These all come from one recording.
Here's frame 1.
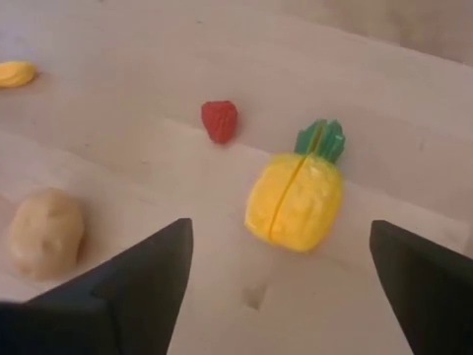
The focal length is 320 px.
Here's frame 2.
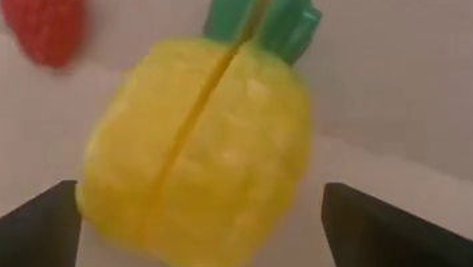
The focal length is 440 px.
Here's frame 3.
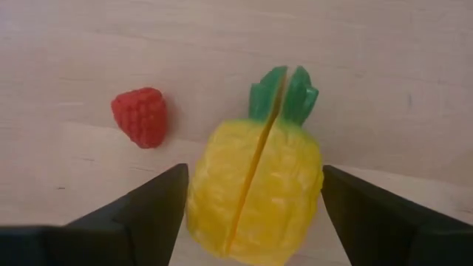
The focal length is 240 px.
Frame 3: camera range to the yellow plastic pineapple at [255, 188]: 8.1 centimetres
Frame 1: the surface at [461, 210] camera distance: 17.4 centimetres
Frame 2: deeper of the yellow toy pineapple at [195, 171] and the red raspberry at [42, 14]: The red raspberry
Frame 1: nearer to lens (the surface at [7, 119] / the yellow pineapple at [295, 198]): The yellow pineapple at [295, 198]
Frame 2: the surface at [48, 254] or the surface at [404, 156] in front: The surface at [48, 254]
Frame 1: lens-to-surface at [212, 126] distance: 20.1 centimetres
